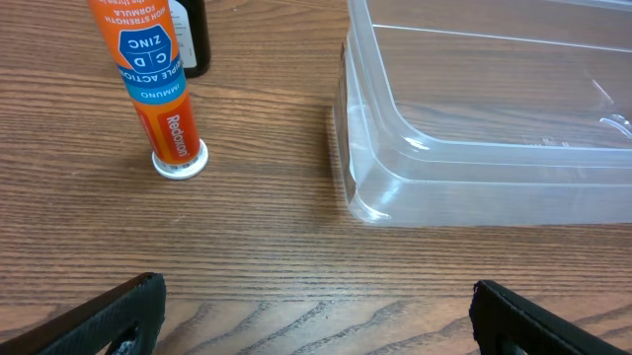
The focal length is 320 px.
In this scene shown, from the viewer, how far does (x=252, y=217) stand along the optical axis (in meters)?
0.200

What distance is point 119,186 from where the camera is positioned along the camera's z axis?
19.6cm

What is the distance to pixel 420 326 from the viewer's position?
7.19 inches

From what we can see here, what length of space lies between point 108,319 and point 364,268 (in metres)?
0.147

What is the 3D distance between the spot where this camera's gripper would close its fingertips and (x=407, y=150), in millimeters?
66

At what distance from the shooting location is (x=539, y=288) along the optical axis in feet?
0.679

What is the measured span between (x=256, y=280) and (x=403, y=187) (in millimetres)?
96

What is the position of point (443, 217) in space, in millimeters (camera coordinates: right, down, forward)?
(81, 25, 206)

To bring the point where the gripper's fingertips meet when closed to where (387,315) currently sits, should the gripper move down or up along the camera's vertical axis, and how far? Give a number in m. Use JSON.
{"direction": "down", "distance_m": 0.045}

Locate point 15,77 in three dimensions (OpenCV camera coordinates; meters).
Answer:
(-0.214, -0.072, 0.225)

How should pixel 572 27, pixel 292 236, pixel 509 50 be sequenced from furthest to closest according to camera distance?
1. pixel 572 27
2. pixel 509 50
3. pixel 292 236

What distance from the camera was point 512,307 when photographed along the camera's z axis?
76 millimetres

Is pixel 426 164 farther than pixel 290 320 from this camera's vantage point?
No

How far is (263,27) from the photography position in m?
0.298

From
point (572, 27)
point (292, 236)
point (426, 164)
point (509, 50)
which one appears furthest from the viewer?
point (572, 27)

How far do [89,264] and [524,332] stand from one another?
197 millimetres

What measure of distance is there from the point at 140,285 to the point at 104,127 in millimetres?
176

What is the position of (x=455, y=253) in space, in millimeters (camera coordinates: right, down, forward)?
(91, 50, 210)

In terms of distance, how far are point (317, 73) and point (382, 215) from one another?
144mm

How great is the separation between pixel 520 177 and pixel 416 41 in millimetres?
221

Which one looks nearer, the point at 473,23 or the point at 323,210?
the point at 323,210

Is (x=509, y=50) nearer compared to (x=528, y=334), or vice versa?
(x=528, y=334)

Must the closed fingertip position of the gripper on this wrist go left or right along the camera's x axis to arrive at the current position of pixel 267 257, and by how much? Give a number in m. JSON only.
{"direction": "left", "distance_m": 0.029}

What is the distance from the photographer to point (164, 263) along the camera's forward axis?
17.8cm

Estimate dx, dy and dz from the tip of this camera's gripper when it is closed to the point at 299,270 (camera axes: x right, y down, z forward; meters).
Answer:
(-0.010, 0.020, 0.093)

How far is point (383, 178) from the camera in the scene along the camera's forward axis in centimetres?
15.2

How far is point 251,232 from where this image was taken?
195 millimetres
